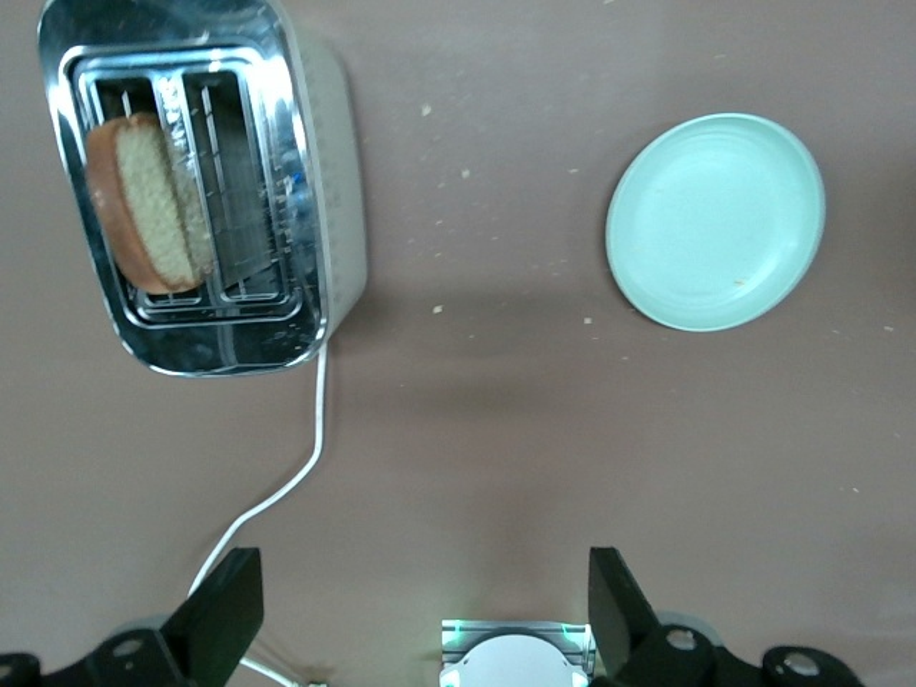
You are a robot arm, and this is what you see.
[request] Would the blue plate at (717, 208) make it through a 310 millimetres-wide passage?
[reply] Yes.
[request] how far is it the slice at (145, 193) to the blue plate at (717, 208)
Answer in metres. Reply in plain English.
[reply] Going straight from the slice at (145, 193) to the blue plate at (717, 208) covers 0.472 metres.
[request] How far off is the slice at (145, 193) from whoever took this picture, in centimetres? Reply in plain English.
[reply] Along the camera's viewing axis, the slice at (145, 193) is 32.0 centimetres out.
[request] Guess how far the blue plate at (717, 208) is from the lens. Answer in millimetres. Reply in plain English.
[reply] The distance between the lens and the blue plate at (717, 208) is 521 millimetres.
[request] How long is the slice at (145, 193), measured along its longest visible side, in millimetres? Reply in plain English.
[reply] Along its longest axis, the slice at (145, 193) measures 102 millimetres.
